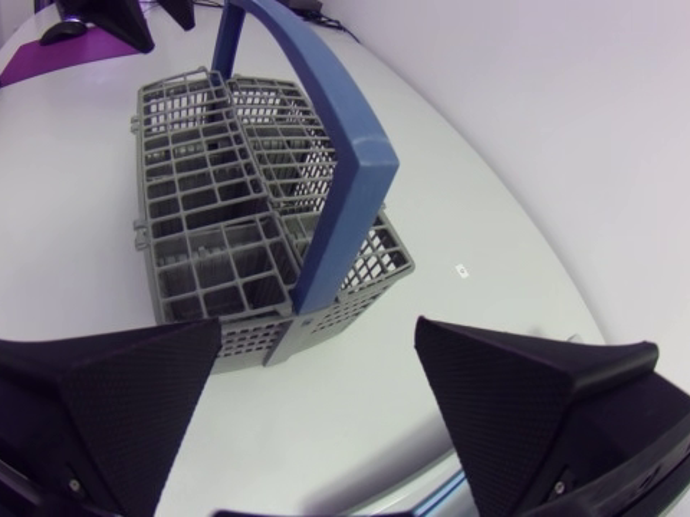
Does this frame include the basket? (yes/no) Yes
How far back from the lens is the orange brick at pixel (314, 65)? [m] I don't see an orange brick.
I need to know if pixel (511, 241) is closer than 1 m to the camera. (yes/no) Yes
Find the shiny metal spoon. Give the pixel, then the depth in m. I can't tell, because I don't see any shiny metal spoon.
